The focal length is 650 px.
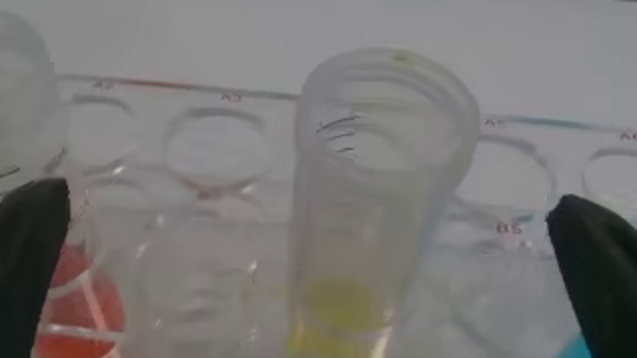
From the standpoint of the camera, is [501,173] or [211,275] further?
[501,173]

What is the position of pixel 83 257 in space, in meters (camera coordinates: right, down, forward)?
(-0.057, 0.019, 0.151)

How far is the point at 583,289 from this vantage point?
0.112 meters

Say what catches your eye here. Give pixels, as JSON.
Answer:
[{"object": "clear tube rack", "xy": [217, 303]}]

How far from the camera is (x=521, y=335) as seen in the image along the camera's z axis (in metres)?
0.212

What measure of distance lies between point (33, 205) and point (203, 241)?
91 mm

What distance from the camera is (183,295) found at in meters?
0.189

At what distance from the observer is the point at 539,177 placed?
10.79 inches

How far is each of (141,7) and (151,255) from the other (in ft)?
0.624

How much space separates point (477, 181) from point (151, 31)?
0.172m

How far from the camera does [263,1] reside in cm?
34.3

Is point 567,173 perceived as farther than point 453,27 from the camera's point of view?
No

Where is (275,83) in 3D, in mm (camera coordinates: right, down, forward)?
(-20, -44, 303)

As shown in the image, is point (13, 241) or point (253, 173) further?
point (253, 173)

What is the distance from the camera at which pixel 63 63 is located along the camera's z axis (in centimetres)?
30.7

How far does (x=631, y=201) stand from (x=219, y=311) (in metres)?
0.174

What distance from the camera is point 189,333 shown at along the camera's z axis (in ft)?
0.623

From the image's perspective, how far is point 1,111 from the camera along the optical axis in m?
0.108
